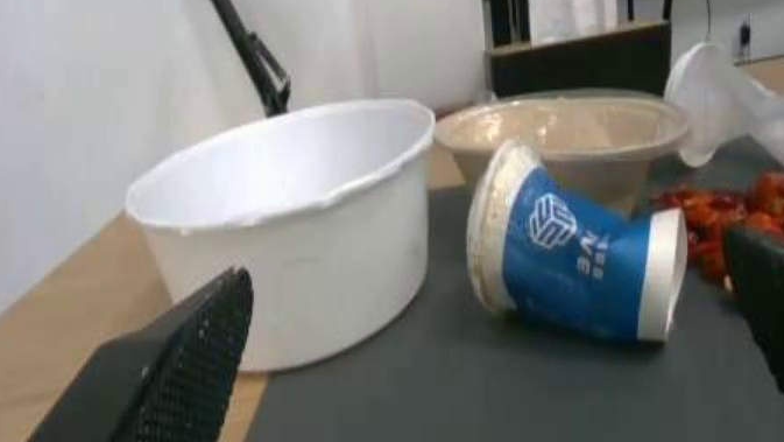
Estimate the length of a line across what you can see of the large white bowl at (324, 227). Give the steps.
True span: about 17.9 cm
Edges: (164, 281), (425, 194)
Span in the image = sqrt((425 - 164)^2 + (281 - 194)^2) = 275 px
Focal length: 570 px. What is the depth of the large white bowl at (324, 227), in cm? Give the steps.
Distance from the camera = focal length * true span / span in the image = 570 * 17.9 / 275 = 37.1 cm
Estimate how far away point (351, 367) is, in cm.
37.1
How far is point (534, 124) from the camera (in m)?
0.53
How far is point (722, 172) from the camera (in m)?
0.52
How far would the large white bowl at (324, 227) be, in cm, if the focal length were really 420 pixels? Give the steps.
Distance from the camera = focal length * true span / span in the image = 420 * 17.9 / 275 = 27.3 cm
